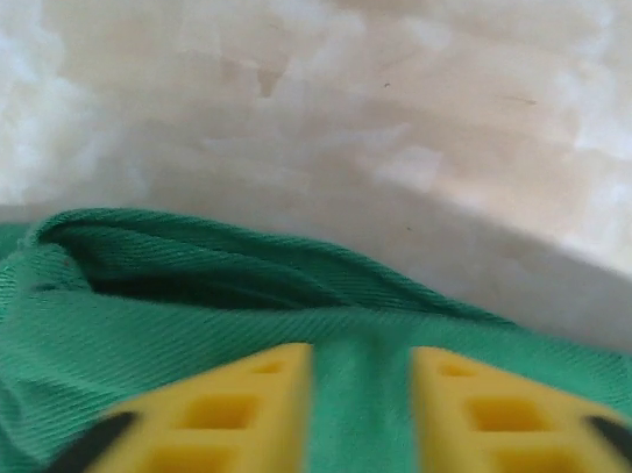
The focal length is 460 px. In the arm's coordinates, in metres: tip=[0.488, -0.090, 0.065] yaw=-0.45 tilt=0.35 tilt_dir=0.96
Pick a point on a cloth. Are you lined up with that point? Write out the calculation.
Cloth: pixel (119, 303)
Going straight down, the gripper lands at: (357, 329)
Gap right in the picture ≈ -0.054 m
Gap up in the picture ≈ 0.010 m
Picture right, in the arm's axes = (cos(yaw), sin(yaw)) = (cos(-0.45), sin(-0.45)) = (0.900, -0.435)
Picture up, in the arm's axes = (-sin(yaw), cos(yaw)) = (0.435, 0.900)
Move = gap right · picture right + gap up · picture up = -0.054 · (0.900, -0.435) + 0.010 · (0.435, 0.900) = (-0.044, 0.032) m
New position = tip + move = (0.488, -0.090) + (-0.044, 0.032) = (0.444, -0.058) m
Length of the move = √((-0.044)² + 0.032²) = 0.054 m
Lined up (within 0.02 m)? 0.054 ≥ 0.02, so no
